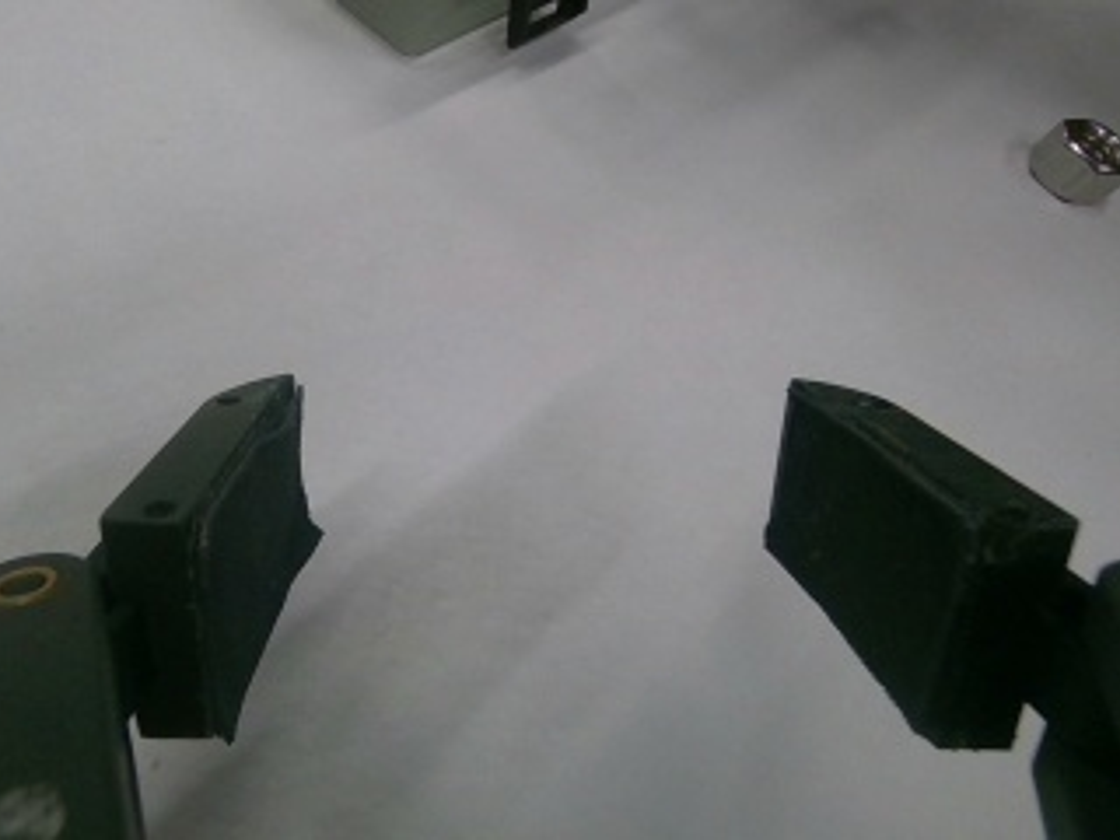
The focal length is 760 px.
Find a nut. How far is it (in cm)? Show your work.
Location: (1083, 162)
Endpoints: (1051, 131), (1111, 190)
Span in the image = sqrt((1111 - 1051)^2 + (190 - 131)^2) = 84 px
Real span: about 2.2 cm
Distance from the camera = focal length * real span / span in the image = 760 * 2.2 / 84 = 19.9 cm
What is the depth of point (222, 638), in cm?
7.2
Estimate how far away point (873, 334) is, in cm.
17.0
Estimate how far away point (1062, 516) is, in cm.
6.5
